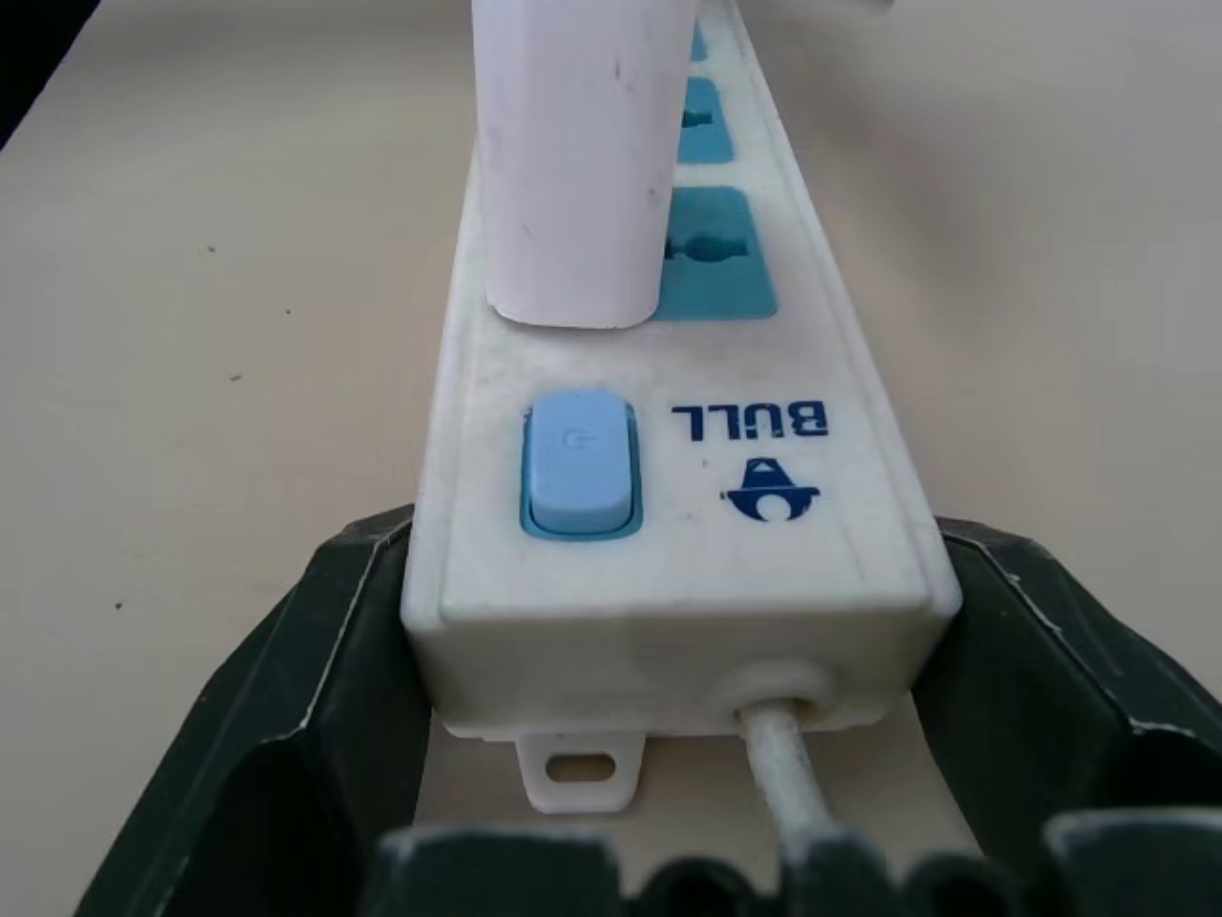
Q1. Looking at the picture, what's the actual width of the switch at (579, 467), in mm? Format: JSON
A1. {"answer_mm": 13}

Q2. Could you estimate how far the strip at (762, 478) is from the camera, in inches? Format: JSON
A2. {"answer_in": 3.2}

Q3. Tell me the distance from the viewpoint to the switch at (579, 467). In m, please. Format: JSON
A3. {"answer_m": 0.078}

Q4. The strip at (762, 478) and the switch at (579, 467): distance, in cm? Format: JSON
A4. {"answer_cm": 2.0}

